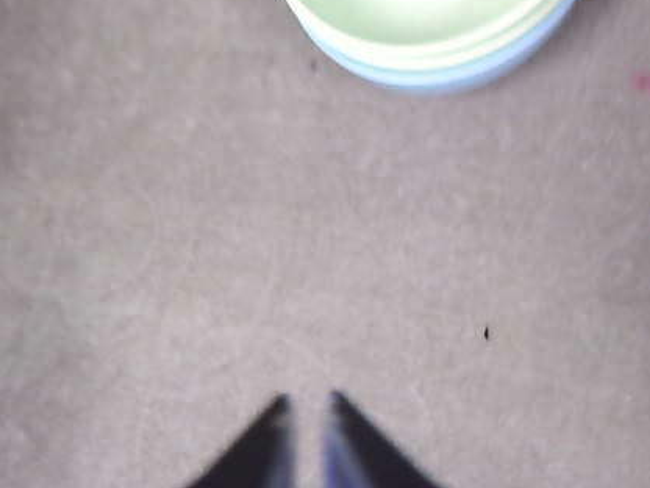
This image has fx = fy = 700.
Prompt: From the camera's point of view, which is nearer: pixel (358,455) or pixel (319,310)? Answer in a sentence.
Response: It looks like pixel (358,455) is nearer.

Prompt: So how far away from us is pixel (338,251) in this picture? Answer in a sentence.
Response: That's 14.0 inches.

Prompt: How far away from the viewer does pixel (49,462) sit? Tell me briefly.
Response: 14.8 inches or so.

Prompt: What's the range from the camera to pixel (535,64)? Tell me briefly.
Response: 13.6 inches.

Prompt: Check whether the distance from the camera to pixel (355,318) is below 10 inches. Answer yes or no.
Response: No

